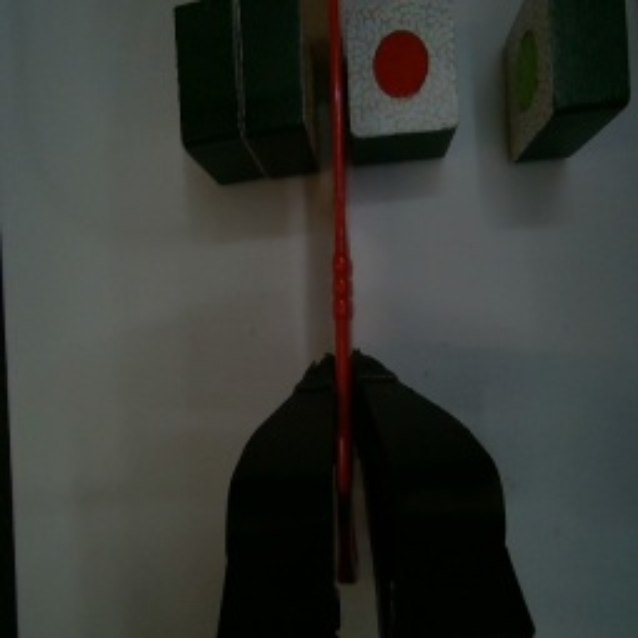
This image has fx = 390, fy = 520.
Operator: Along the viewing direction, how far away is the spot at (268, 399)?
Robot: 158 mm.
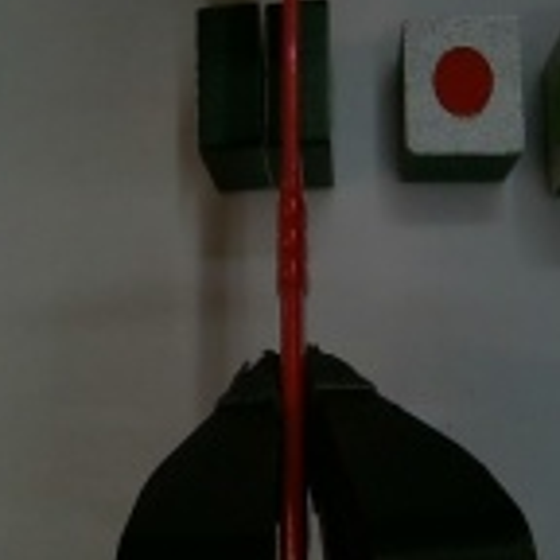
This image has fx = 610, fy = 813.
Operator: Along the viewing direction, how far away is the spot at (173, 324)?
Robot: 225 mm.
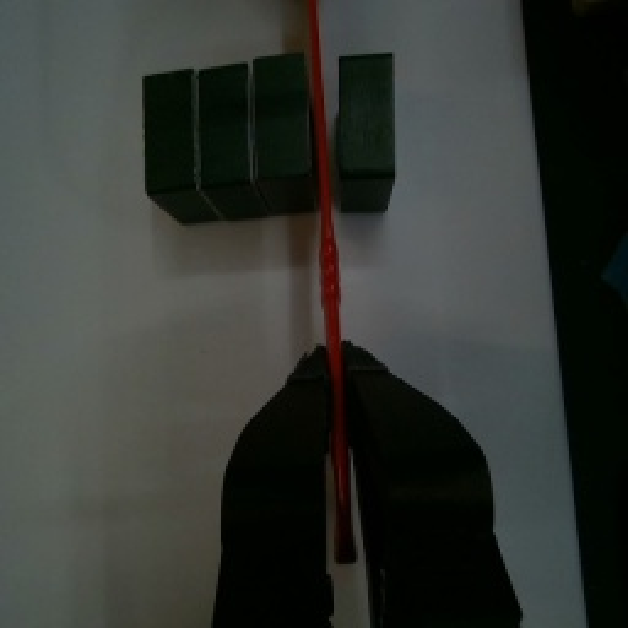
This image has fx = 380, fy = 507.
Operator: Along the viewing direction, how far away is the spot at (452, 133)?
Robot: 174 mm.
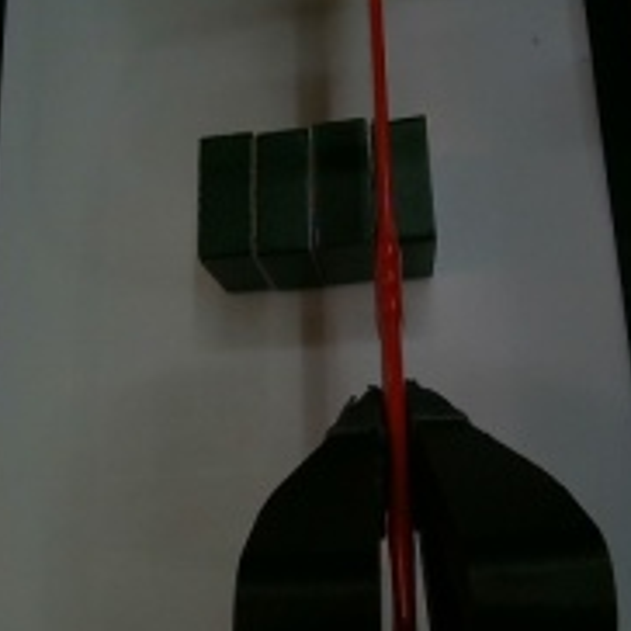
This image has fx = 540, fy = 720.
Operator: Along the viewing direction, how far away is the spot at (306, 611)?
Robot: 70 mm.
